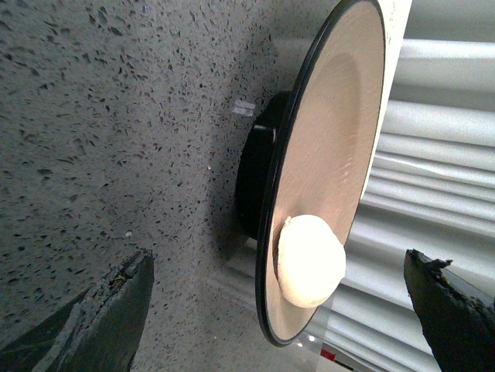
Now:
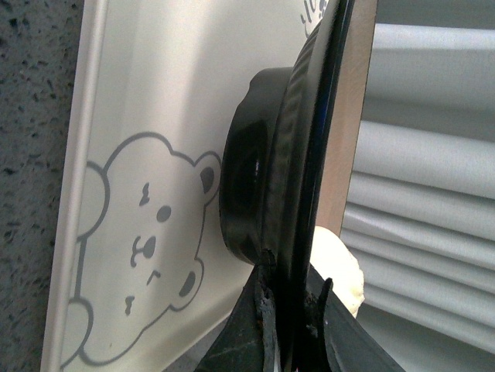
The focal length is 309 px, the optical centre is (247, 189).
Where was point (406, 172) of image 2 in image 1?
[438, 133]
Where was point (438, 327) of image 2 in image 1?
[459, 224]
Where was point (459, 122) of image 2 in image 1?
[472, 100]
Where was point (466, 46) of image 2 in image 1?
[474, 56]
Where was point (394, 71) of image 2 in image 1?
[430, 71]
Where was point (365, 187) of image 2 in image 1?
[412, 144]
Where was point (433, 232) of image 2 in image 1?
[455, 168]
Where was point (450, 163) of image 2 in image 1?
[465, 126]
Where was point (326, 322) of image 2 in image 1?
on the gripper
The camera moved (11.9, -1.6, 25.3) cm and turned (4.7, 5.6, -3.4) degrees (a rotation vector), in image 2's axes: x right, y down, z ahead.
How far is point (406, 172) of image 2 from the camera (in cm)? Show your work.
In image 1: (438, 133)
Lens distortion: small
With the camera's turn undone = (438, 133) rotated by (-4.7, -5.6, 3.4) degrees = (399, 171)
Shift in x = 399 − 406 = -7 px, too small to triangulate
Depth ≈ 32.8 cm
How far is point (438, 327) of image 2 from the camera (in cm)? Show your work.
In image 1: (459, 224)
Lens distortion: small
With the camera's turn undone = (459, 224) rotated by (-4.7, -5.6, 3.4) degrees = (417, 258)
Shift in y = 258 − 327 = -69 px
Pixels from centre = 258 − 189 = 69 px
Depth = (focal length × move down − pixels from centre × move ahead) / shift = (309 × (-1.6) − 69 × 25.3) / (-69) = (-494.4 − 1745.7) / (-69) = -2240.1 / (-69) = 32.5 cm
